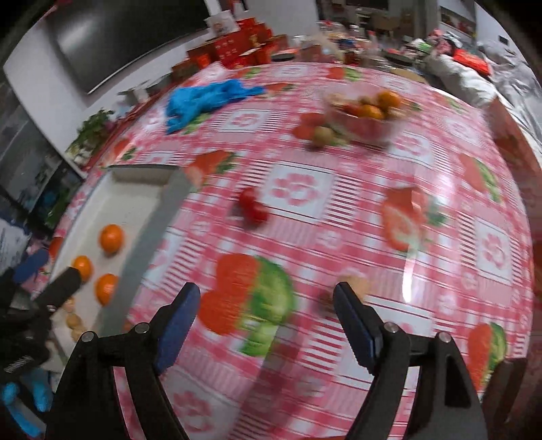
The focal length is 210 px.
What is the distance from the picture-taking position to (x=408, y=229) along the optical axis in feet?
0.537

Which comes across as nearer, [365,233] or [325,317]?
[325,317]

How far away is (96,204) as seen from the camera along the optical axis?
282 millimetres

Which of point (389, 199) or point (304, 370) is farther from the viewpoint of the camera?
point (389, 199)

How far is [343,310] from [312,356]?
0.066 m

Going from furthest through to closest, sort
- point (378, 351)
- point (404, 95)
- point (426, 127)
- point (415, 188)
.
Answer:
point (404, 95)
point (426, 127)
point (415, 188)
point (378, 351)

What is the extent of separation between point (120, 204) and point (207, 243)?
19.1 centimetres

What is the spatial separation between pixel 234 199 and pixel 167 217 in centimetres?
7.9

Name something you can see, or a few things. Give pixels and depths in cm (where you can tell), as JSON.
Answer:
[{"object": "brownish fruit", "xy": [322, 135], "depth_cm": 22.0}, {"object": "red-checked tablecloth", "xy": [339, 237], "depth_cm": 17.7}, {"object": "clear bowl", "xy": [364, 115]}]

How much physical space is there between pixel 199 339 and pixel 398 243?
0.197 meters

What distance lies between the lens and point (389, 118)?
0.202m

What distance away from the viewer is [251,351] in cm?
14.6

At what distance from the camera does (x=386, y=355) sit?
55 millimetres

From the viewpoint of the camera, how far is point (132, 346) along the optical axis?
58mm

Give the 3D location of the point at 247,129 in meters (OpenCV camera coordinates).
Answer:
(-0.028, -0.155, 0.288)

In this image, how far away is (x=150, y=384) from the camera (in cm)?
4.3

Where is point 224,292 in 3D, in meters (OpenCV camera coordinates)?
(-0.036, 0.054, 0.175)

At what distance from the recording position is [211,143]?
0.290 metres
